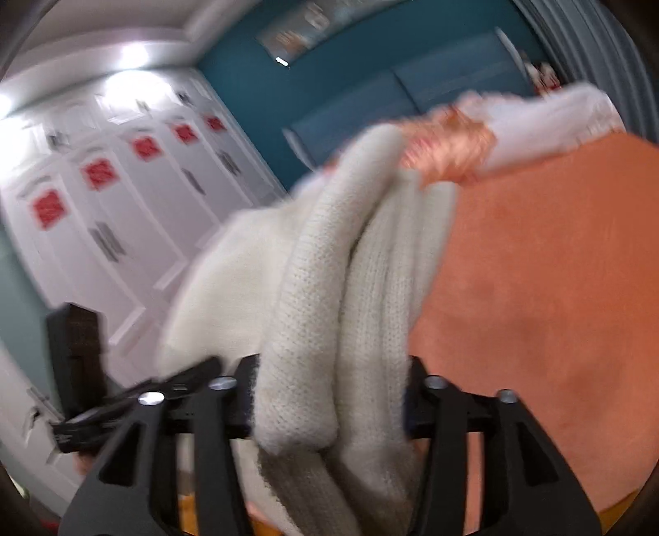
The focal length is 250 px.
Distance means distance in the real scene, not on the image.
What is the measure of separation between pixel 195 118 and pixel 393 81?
1.527 meters

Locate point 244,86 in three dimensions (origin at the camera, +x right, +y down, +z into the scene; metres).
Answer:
(-0.733, -1.583, 1.697)

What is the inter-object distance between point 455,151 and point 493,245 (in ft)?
1.525

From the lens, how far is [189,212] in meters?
1.395

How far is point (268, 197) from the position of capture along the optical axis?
6.885 feet

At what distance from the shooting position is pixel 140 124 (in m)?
1.125

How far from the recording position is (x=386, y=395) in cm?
7.7

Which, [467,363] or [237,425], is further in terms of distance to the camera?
[467,363]

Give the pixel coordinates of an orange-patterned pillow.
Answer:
(449, 149)

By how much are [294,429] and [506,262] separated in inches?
19.88

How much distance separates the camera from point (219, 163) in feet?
5.610

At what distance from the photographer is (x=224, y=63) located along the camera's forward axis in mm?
1581

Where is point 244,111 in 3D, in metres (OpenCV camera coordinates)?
(-0.748, -1.404, 1.858)

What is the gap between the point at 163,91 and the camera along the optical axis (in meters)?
1.297

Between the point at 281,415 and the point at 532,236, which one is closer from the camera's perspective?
the point at 281,415

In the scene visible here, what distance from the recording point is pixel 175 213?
1304 millimetres

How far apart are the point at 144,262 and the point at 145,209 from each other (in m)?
0.314

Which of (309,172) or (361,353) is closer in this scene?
(361,353)
